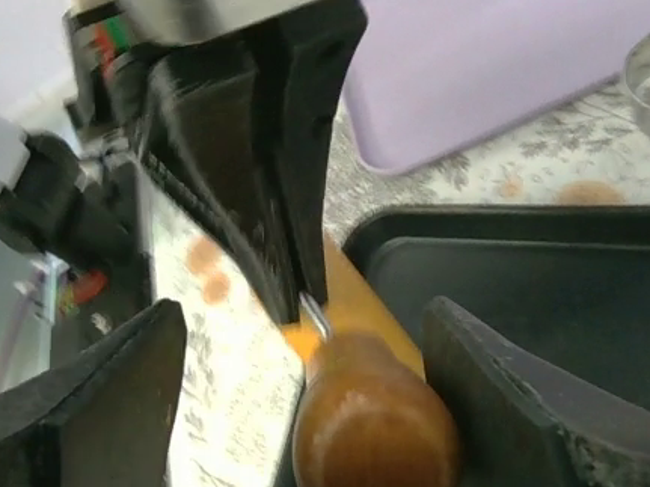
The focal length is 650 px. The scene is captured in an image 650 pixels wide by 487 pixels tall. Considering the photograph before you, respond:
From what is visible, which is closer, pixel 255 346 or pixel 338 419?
pixel 338 419

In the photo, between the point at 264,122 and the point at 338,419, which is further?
the point at 264,122

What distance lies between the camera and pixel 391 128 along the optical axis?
515mm

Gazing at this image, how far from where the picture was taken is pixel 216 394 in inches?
18.95

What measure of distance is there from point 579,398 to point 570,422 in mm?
12

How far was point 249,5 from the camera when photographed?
0.324 feet

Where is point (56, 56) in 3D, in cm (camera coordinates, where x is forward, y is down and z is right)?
(79.5, -23.3, -33.5)

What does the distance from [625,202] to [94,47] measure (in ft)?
1.13

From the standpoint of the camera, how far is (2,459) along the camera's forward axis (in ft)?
0.21

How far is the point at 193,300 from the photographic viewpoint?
536 millimetres

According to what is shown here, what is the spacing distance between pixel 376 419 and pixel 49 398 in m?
0.05

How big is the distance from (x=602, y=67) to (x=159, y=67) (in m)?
0.39

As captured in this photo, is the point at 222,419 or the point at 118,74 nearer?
the point at 118,74

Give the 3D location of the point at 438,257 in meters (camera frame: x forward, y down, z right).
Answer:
(0.446, 0.009, 0.076)

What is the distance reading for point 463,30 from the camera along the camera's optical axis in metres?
0.53

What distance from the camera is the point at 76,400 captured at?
3.40 inches

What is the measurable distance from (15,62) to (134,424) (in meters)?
0.81

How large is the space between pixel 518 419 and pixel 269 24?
0.347 ft

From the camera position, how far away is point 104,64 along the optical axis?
152 mm

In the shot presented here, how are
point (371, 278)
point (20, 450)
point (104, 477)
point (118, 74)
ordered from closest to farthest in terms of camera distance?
point (20, 450), point (104, 477), point (118, 74), point (371, 278)

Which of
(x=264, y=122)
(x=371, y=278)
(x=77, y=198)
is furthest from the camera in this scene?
(x=77, y=198)

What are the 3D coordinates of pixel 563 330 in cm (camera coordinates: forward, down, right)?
(38.3, 5.1, 13.8)

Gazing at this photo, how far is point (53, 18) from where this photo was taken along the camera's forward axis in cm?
75.3
